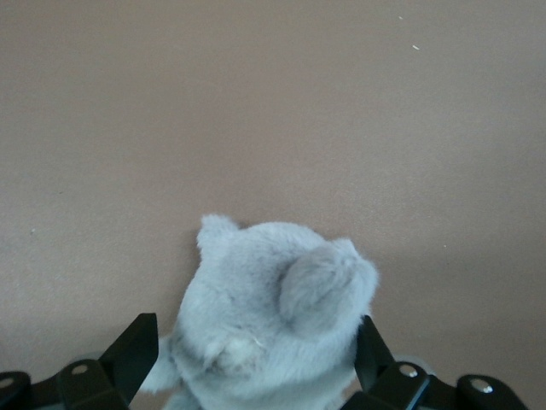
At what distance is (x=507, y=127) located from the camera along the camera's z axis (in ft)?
0.727

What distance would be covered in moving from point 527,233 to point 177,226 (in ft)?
0.713

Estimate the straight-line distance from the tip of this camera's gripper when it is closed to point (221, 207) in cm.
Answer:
7.3

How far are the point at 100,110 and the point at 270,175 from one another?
0.111 metres

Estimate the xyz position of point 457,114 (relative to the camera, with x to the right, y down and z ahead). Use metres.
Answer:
(0.122, -0.063, 0.220)

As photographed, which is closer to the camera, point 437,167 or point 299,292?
point 299,292

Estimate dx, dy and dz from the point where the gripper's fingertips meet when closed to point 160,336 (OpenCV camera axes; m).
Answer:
(-0.052, 0.007, 0.014)

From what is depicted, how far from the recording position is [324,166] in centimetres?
20.4

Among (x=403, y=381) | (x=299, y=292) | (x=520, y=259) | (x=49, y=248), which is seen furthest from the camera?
(x=520, y=259)

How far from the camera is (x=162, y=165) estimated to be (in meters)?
0.196

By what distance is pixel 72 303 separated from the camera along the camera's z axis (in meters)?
0.177

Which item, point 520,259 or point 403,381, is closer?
point 403,381

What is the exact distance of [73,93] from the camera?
200 millimetres

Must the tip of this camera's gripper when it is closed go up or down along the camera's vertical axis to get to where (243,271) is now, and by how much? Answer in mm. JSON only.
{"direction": "up", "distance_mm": 36}

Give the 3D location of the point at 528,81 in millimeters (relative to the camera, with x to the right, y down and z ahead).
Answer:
(178, -89, 231)

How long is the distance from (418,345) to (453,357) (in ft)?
0.072

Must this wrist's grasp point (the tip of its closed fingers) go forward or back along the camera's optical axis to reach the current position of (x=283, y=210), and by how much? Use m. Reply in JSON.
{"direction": "forward", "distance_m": 0.033}

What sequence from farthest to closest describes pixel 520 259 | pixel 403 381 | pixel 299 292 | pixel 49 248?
1. pixel 520 259
2. pixel 49 248
3. pixel 299 292
4. pixel 403 381

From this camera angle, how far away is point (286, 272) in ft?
0.447

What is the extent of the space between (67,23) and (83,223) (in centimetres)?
13.0

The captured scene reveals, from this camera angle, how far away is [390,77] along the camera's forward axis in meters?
0.221

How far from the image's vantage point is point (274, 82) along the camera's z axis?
8.39 inches

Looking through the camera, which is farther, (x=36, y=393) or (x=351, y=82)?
(x=351, y=82)

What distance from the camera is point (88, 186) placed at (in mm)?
190

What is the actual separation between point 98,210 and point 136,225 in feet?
0.076

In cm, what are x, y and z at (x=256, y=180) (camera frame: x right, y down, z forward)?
(-1.2, -1.7, 19.9)

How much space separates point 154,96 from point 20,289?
5.18 inches
